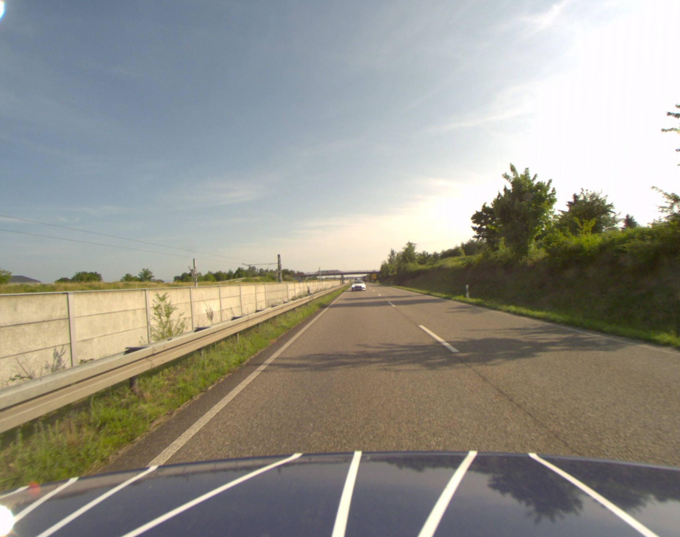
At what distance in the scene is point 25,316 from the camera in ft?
41.3

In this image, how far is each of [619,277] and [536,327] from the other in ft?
22.4

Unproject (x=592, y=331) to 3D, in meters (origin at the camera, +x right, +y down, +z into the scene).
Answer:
(6.53, 1.64, 8.35)

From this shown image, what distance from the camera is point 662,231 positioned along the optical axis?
1160 cm

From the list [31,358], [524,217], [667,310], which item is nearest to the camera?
[667,310]

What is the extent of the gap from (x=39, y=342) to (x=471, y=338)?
49.4 ft

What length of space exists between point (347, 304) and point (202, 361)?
1511 centimetres

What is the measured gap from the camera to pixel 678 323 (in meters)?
8.83

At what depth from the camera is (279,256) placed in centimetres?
5133

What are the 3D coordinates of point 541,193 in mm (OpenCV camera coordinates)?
(13954, -5152, 22840)

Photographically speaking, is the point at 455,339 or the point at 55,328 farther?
the point at 55,328

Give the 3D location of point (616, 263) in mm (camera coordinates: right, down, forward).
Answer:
(12160, -197, 14233)

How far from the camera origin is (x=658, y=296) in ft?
34.5

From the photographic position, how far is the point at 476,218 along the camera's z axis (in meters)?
31.1

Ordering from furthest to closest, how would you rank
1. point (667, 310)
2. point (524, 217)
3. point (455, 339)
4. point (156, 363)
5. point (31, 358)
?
1. point (524, 217)
2. point (31, 358)
3. point (667, 310)
4. point (455, 339)
5. point (156, 363)

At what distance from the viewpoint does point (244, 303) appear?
114 feet

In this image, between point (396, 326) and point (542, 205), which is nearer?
point (396, 326)

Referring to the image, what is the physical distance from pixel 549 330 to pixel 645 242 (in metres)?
7.90

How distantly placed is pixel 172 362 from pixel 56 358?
469 inches

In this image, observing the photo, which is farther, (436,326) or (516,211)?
(516,211)

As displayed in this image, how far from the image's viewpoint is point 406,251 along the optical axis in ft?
252

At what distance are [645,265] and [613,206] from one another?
2840cm

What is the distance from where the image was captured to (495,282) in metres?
24.6
